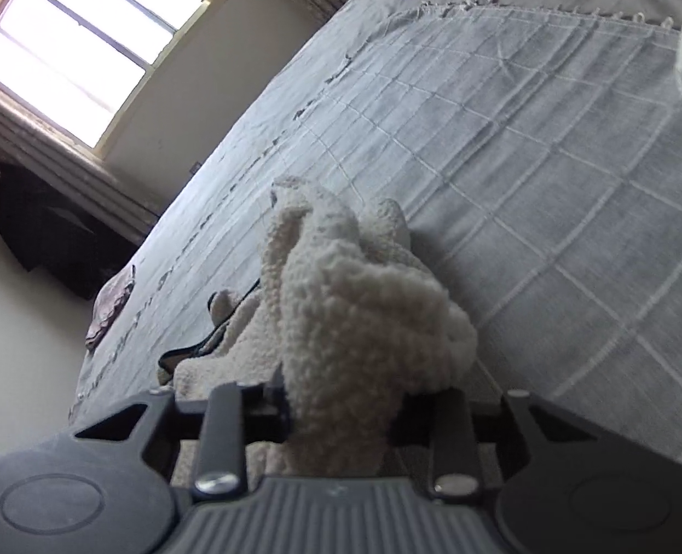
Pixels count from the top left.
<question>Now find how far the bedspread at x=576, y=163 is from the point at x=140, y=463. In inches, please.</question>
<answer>11.0 inches</answer>
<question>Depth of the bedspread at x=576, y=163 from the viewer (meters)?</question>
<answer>0.231 meters</answer>
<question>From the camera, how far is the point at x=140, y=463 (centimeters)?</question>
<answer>6.1 centimeters</answer>
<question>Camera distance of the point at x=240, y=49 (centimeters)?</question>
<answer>203.7 centimeters</answer>
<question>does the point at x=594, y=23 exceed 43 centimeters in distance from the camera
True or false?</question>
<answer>False</answer>
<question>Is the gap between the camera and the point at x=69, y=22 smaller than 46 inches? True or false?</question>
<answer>False</answer>
